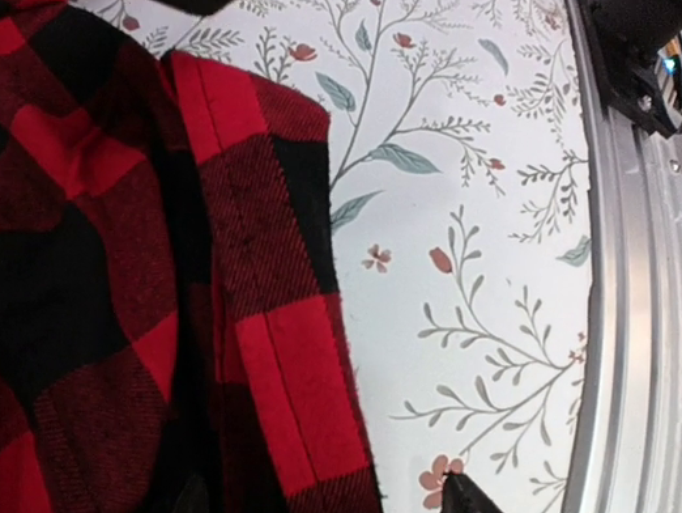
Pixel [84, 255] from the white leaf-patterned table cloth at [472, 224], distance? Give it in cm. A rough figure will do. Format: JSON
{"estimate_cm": 14}

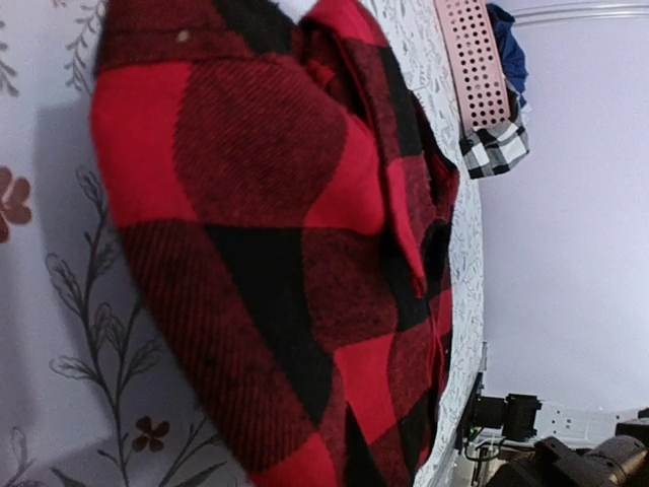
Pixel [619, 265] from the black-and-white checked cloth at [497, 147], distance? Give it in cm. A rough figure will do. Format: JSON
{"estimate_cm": 41}

